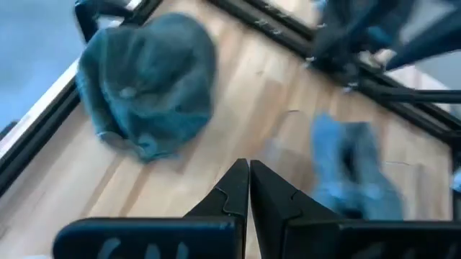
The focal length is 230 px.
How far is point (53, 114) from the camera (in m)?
0.305
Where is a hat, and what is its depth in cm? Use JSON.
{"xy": [145, 78], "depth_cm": 30.4}
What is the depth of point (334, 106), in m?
0.483
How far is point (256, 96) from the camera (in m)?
0.432
